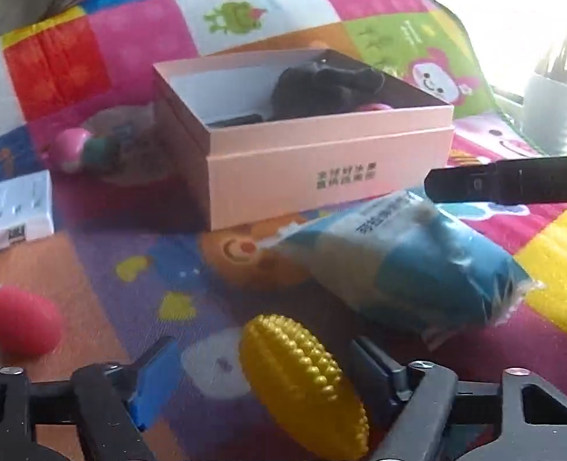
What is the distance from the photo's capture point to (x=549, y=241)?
0.28 metres

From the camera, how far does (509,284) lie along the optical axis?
190mm

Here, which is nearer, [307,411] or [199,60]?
[307,411]

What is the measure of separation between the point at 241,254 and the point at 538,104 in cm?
173.2

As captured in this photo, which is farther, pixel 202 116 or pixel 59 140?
pixel 202 116

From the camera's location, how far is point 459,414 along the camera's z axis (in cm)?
9.0

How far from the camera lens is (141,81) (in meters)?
0.42

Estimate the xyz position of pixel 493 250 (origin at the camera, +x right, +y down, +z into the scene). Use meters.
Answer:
(0.103, 0.009, 0.195)

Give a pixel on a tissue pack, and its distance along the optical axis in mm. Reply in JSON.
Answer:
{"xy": [413, 263], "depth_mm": 190}

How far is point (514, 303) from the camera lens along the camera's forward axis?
0.19 meters

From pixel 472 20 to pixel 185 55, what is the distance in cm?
232.0

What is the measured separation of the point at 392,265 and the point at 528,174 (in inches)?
2.91

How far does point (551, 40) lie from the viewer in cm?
148.3

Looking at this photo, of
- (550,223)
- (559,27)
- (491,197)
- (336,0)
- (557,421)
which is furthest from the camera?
(559,27)

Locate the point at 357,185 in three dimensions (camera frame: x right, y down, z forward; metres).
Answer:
(0.053, -0.032, 0.307)

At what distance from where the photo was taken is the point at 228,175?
25.9cm

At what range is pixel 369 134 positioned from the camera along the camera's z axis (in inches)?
11.39

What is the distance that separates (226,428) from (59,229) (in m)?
0.19
